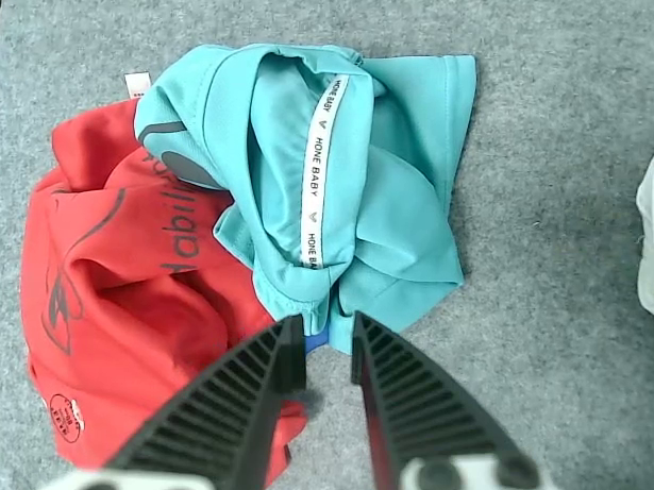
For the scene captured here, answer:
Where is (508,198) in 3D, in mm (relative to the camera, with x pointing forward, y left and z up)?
(287, -109, 28)

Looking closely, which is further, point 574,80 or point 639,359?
point 574,80

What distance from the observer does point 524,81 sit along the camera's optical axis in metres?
0.295

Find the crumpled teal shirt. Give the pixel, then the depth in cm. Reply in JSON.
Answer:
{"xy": [396, 204], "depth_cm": 23.8}

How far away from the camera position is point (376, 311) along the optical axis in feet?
0.848

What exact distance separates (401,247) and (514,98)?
12.9 centimetres

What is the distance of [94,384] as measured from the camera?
0.266 m

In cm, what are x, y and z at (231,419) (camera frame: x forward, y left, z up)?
(9.2, 1.8, -3.3)

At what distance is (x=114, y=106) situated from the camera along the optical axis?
11.76 inches

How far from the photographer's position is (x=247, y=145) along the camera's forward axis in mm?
222

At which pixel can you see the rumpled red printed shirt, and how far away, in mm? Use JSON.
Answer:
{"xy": [131, 300], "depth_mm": 234}

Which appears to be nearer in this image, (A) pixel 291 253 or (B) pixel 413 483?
(B) pixel 413 483

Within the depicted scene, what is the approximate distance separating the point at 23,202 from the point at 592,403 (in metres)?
0.423

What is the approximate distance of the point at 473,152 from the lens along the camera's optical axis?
29.7 centimetres

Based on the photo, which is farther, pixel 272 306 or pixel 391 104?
pixel 391 104

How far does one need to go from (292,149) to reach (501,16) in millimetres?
184

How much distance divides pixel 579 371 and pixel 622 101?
0.516ft

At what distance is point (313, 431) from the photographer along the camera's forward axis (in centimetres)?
29.8

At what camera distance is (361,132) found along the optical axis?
22.6 cm
